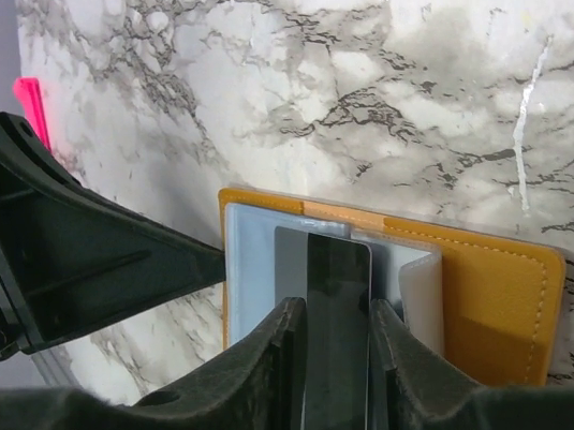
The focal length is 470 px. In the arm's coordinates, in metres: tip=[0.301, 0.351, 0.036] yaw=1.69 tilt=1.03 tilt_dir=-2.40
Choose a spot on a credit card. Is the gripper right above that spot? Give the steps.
Credit card: at (322, 265)
Where the gripper would land: (351, 306)
Offset right in the image ~ -0.014 m
Offset up in the image ~ 0.013 m
Image right, in the arm's axes = (cos(yaw), sin(yaw)) = (cos(1.69), sin(1.69)) = (-0.119, 0.993)
Image up, in the arm's axes = (-sin(yaw), cos(yaw)) = (-0.993, -0.119)
Move = offset right * image right + offset up * image up = -0.014 * (-0.119, 0.993) + 0.013 * (-0.993, -0.119) = (-0.011, -0.015) m
Target = tip + move = (0.301, 0.351) + (-0.011, -0.015) = (0.290, 0.336) m
Length of the move = sqrt((-0.011)**2 + (-0.015)**2) = 0.019 m
Lined up (within 0.02 m)? 0.019 < 0.02, so yes
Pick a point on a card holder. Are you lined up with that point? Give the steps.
Card holder: at (497, 301)
Where the gripper would land: (351, 306)
Offset right in the image ~ 0.045 m
Offset up in the image ~ 0.006 m
Image right, in the arm's axes = (cos(yaw), sin(yaw)) = (cos(1.69), sin(1.69)) = (-0.119, 0.993)
Image up, in the arm's axes = (-sin(yaw), cos(yaw)) = (-0.993, -0.119)
Move = offset right * image right + offset up * image up = 0.045 * (-0.119, 0.993) + 0.006 * (-0.993, -0.119) = (-0.011, 0.044) m
Target = tip + move = (0.301, 0.351) + (-0.011, 0.044) = (0.290, 0.395) m
Length of the move = sqrt((-0.011)**2 + 0.044**2) = 0.045 m
Lined up (within 0.02 m)? 0.045 >= 0.02, so no
